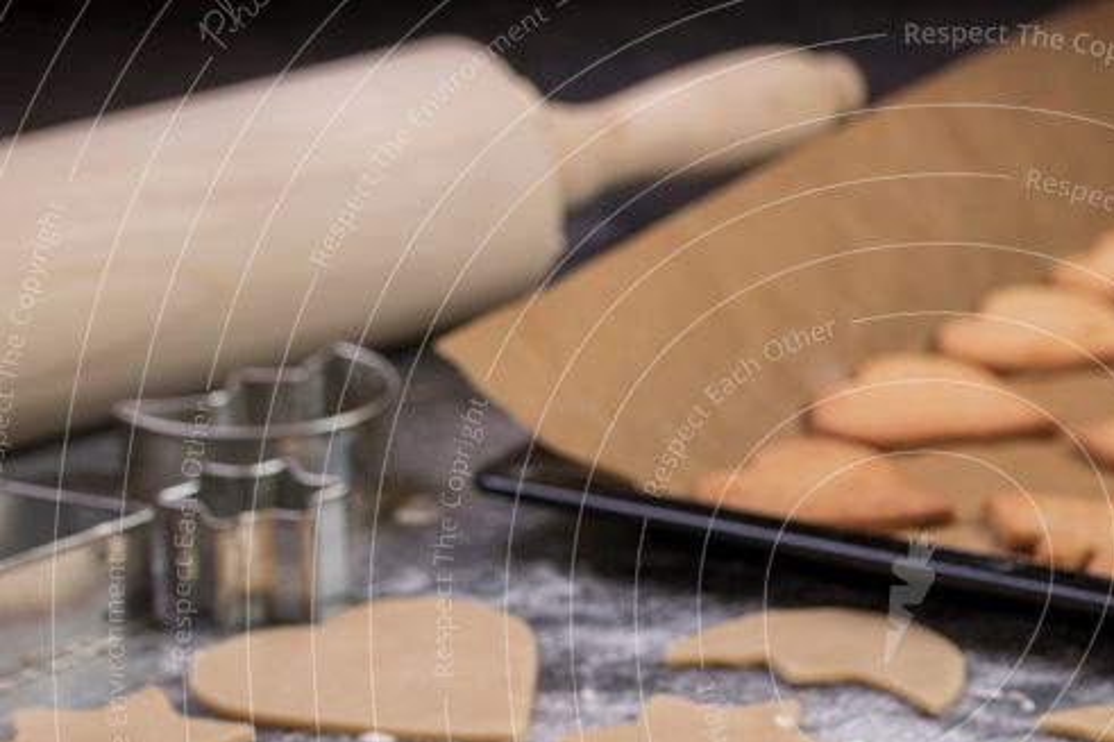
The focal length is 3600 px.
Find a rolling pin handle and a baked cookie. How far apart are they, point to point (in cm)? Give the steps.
Rolling pin handle: at (702, 116), depth ~ 100.6 cm
Baked cookie: at (824, 486), depth ~ 83.3 cm
Difference across the image ~ 11.8 cm
Depth difference = 100.6 - 83.3 = 17.3 cm
Total distance = sqrt(difference across the image**2 + depth difference**2) = sqrt(11.8**2 + 17.3**2) = 20.9 cm
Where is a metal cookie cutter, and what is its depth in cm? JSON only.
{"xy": [271, 423], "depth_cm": 88.8}
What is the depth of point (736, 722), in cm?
74.1
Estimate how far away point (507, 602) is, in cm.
79.9
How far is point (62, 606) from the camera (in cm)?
76.5
